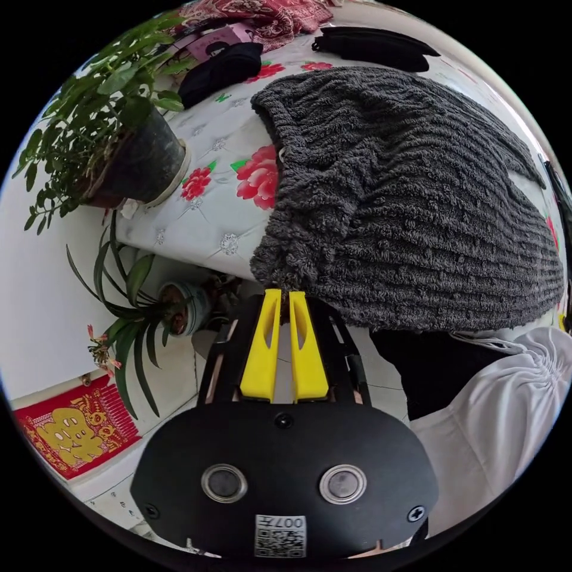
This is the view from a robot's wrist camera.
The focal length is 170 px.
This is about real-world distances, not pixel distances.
[request] Please estimate how far pixel (192, 316) lies from pixel (214, 282).
[reply] 33.1 centimetres
[request] Can you measure pixel (224, 417) to pixel (216, 208)?
[reply] 27.7 centimetres
[request] What's the camera's distance to pixel (220, 418)?
[reply] 4.5 centimetres
[request] please estimate depth for pixel (192, 316)
[reply] 62.8 centimetres
